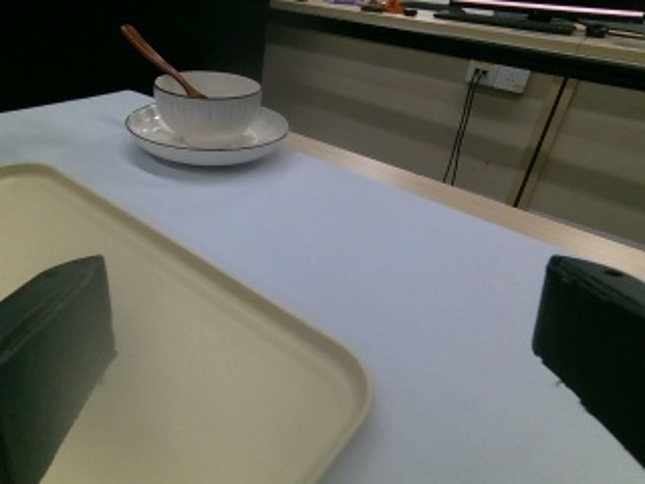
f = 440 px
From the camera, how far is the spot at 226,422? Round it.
About 20 centimetres.
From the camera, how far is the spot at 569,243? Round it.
About 45 centimetres.
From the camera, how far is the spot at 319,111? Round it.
About 170 centimetres.
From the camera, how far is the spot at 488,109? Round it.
About 141 centimetres.
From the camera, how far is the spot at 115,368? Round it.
About 22 centimetres.
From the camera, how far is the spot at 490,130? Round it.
About 144 centimetres.
